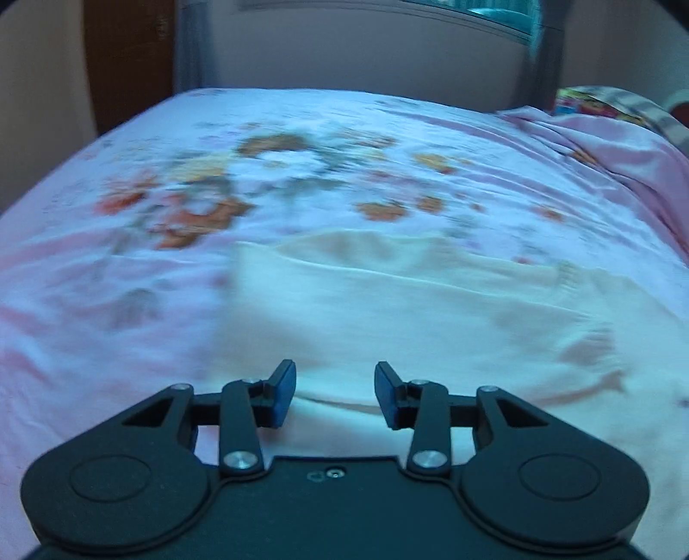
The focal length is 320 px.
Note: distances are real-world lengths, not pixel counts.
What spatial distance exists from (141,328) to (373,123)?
608 mm

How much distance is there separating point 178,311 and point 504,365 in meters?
0.26

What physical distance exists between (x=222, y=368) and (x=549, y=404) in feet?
0.76

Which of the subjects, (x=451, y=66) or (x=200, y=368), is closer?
(x=200, y=368)

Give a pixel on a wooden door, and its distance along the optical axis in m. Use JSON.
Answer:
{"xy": [128, 56], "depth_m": 1.308}

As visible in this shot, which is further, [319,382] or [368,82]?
[368,82]

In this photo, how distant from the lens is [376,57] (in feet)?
4.40

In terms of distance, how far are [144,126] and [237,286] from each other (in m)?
0.71

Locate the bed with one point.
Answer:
(624, 146)

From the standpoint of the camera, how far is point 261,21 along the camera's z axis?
1.24m

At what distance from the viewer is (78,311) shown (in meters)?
0.23

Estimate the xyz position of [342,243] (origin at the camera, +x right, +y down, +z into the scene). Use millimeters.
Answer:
(5, -44, 289)

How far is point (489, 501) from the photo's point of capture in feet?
0.15

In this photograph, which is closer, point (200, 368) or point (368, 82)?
point (200, 368)

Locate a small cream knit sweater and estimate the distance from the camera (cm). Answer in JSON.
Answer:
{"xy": [387, 301], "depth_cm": 24.2}

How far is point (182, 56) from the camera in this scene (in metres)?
1.26

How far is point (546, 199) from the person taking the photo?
0.43m

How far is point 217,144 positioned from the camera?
0.50 metres

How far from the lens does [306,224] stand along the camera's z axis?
1.048ft

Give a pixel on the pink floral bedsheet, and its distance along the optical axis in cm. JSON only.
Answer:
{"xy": [128, 280], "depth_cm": 26.1}

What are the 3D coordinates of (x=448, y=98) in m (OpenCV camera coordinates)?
(0.605, -1.044, 1.432)
